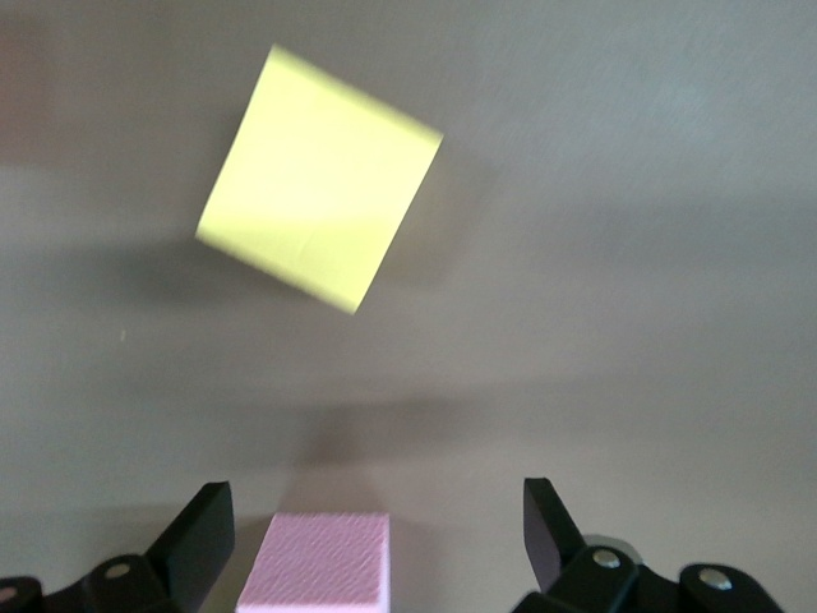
1. Suppose the yellow block at (324, 169) doesn't move. Would the gripper need to move left to come in line with it?
yes
2. Regarding the picture, is the yellow block at (324, 169) down or up from the pale pink block at (319, 562)?
up
3. gripper needs to avoid the pale pink block at (319, 562) — move left or right?
right
